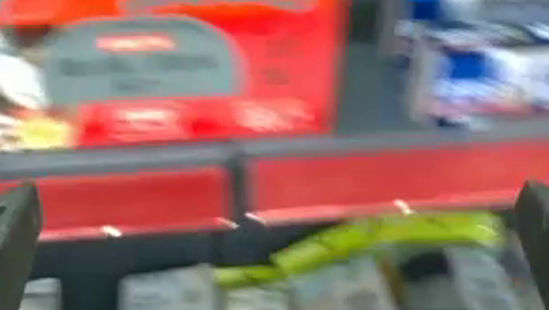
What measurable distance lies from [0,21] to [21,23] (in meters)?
0.01

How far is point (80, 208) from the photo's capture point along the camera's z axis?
0.40m

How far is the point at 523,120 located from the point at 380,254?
0.42 meters

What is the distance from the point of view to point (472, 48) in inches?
16.77

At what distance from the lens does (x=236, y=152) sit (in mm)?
413

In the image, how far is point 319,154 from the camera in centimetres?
42.1

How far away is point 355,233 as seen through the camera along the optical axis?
0.84 metres

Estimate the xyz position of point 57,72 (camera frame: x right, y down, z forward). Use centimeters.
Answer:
(-13.3, -5.0, 37.3)

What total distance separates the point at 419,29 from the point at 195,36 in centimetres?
16.8

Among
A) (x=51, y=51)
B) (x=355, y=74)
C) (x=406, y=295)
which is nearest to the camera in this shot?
(x=51, y=51)

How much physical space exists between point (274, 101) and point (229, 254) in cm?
47.6

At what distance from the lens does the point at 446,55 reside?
0.42m

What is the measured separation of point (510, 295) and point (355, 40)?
0.47 metres

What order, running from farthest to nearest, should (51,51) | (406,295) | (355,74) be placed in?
(406,295), (355,74), (51,51)

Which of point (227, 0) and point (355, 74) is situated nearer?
point (227, 0)

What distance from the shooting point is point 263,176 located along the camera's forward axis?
1.364ft

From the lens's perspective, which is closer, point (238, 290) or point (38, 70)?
point (38, 70)

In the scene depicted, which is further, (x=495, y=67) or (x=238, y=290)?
(x=238, y=290)

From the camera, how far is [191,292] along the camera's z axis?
79.1 cm

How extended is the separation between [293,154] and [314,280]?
1.423 ft

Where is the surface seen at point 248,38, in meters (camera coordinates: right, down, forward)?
(-0.017, -0.070, 0.385)

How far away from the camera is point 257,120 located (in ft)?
1.39

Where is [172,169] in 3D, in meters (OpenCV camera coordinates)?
(-0.068, 0.010, 0.403)
